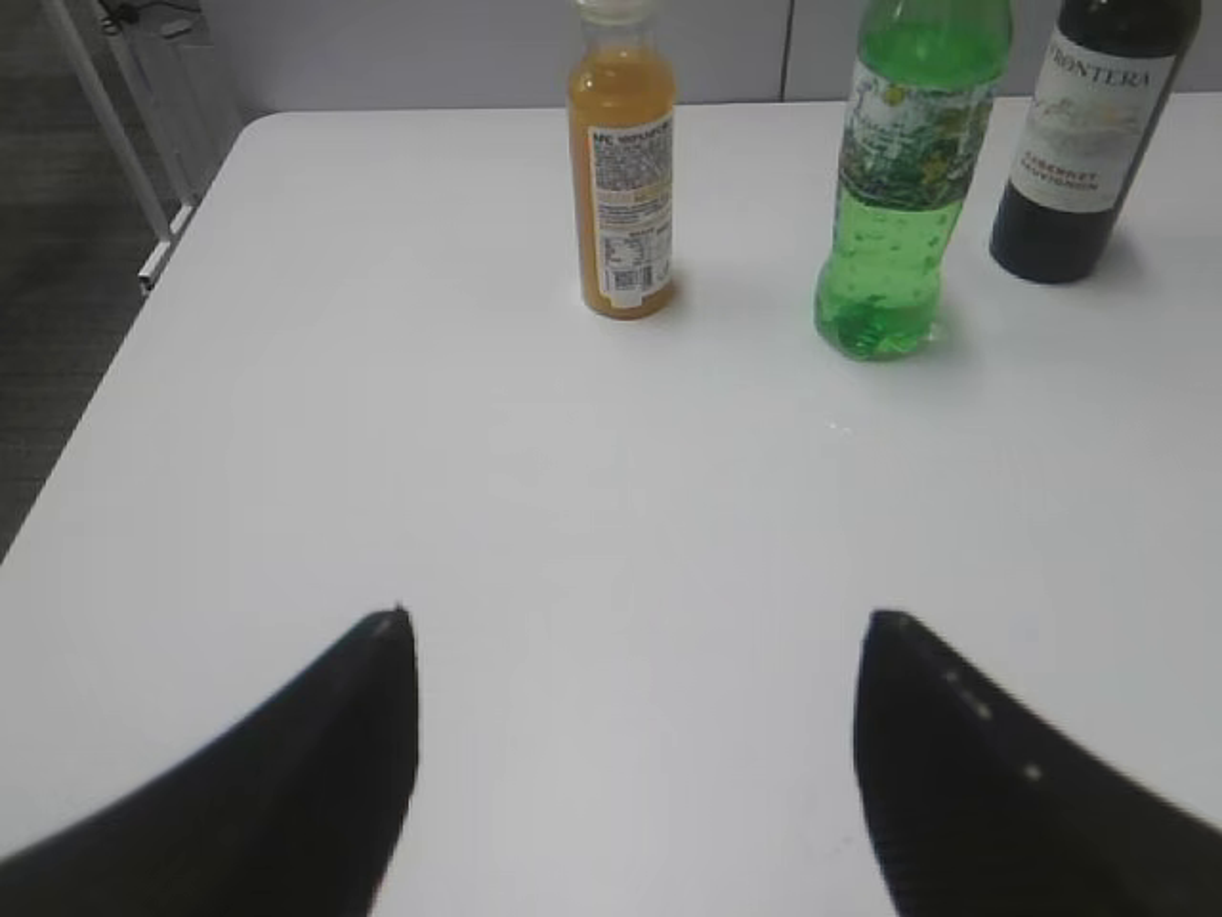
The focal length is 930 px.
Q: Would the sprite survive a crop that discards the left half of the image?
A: yes
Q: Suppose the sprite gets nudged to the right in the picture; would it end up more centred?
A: no
